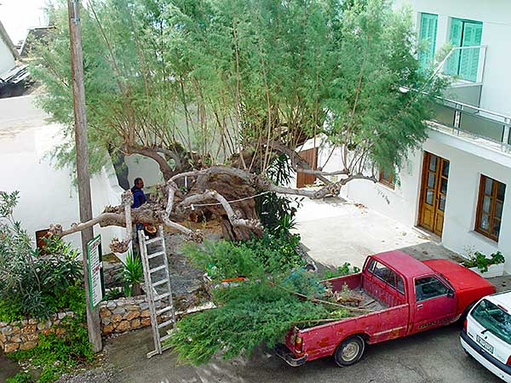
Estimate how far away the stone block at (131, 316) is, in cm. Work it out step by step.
Opposite edges: (123, 317), (139, 313)
Actual size ≈ 29.6 cm
Size in pixels = √((139 − 123)² + (317 − 313)²) = 16 px
Focal length ≈ 590 px
Distance from the camera = focal length × actual size ÷ size in pixels = 590 × 29.6 ÷ 16 = 1091.5 cm
